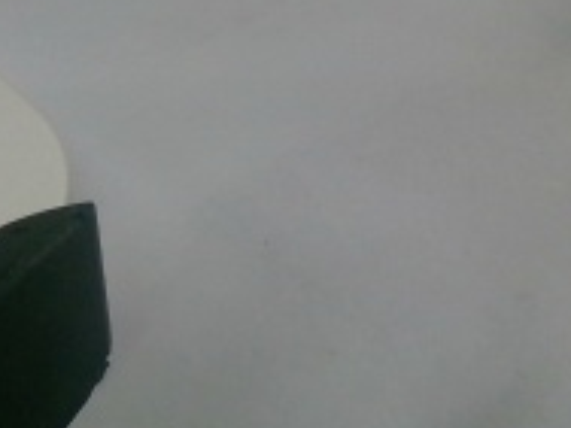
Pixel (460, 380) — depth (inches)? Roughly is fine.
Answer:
Maybe 7 inches.
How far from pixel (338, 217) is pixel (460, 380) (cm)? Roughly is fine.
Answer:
About 6 centimetres, straight-line.
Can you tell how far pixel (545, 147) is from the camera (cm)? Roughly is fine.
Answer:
Estimated at 25 centimetres.
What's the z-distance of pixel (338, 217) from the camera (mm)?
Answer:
209 millimetres.
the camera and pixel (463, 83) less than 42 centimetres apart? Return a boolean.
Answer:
true
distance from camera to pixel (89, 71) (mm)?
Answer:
241 millimetres, roughly.
